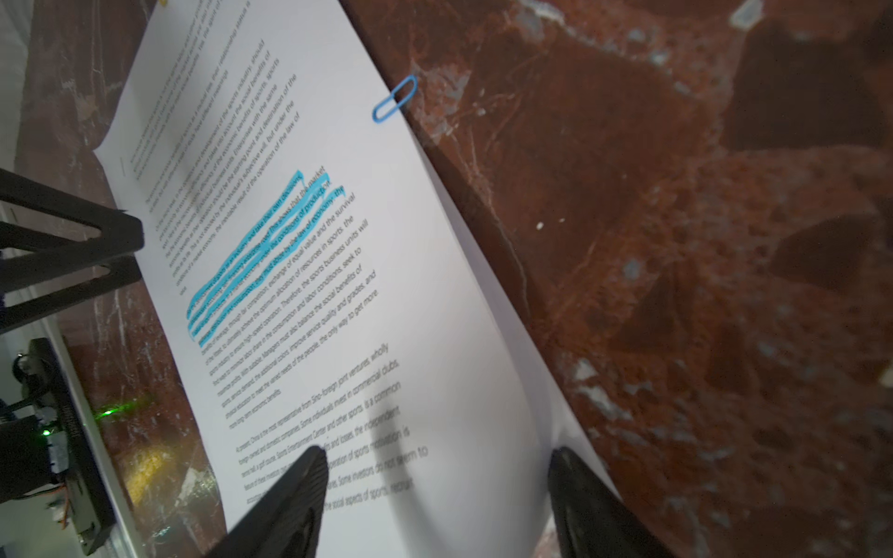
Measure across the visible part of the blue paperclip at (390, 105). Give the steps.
Actual size: about 2.1 cm
Edge pixels: (374, 121), (417, 79)
Size in the image = sqrt((417 - 374)^2 + (121 - 79)^2) = 60 px
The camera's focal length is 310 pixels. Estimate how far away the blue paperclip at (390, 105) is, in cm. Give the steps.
Depth = focal length * actual size / size in the image = 310 * 2.1 / 60 = 10.8 cm
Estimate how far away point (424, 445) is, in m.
0.121
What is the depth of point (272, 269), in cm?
15.4
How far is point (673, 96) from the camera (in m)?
0.079
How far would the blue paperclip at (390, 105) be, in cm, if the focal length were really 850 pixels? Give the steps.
Depth = focal length * actual size / size in the image = 850 * 2.1 / 60 = 29.8 cm
